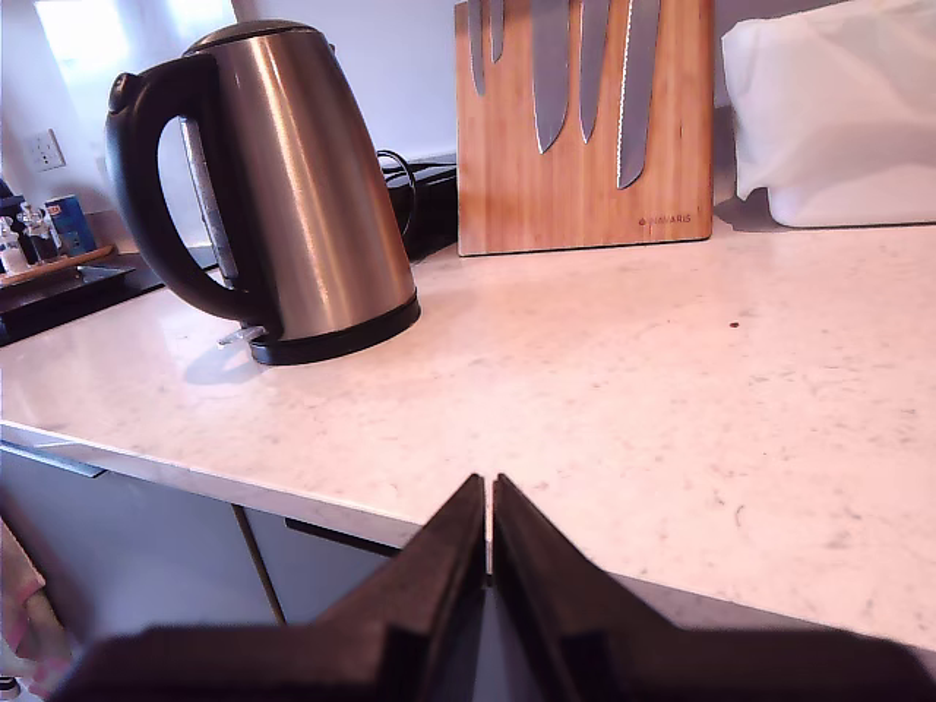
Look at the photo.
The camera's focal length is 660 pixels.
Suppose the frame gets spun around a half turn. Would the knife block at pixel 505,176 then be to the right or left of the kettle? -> Left
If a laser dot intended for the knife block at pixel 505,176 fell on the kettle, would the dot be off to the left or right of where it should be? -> Left
